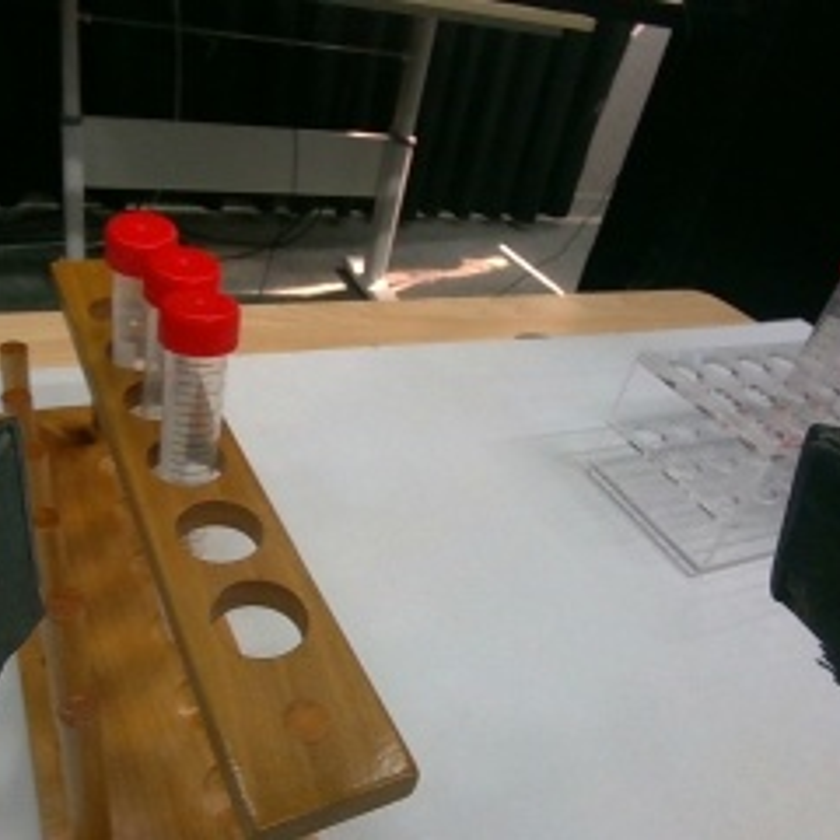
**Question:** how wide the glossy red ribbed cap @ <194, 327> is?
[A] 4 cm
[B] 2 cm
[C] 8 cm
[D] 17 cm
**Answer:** B

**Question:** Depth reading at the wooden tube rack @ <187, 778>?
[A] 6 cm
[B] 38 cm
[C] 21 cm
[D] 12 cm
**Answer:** C

